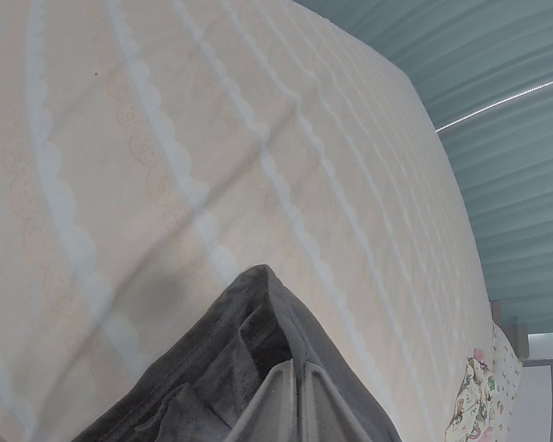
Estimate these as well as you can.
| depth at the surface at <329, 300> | 196 mm. |
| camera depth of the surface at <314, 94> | 290 mm. |
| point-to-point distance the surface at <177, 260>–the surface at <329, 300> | 137 mm. |
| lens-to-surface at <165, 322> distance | 116 mm. |
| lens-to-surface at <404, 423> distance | 212 mm. |
